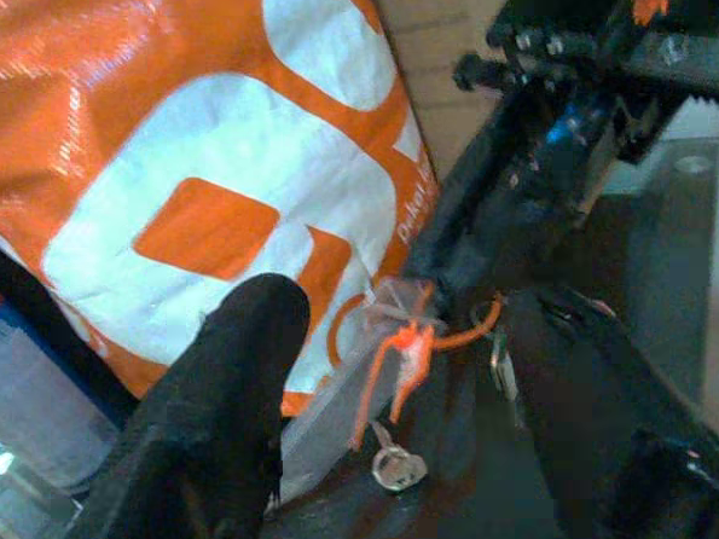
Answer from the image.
Point (221, 267) sits 275 mm from the camera.
Point (672, 112) sits 137 mm from the camera.
Point (38, 163) sits 232 mm from the camera.
Point (21, 126) sits 225 mm from the camera.
Point (662, 116) sits 136 mm from the camera.
Point (128, 3) sits 228 mm from the camera.
In camera coordinates, point (685, 21) has a depth of 108 mm.
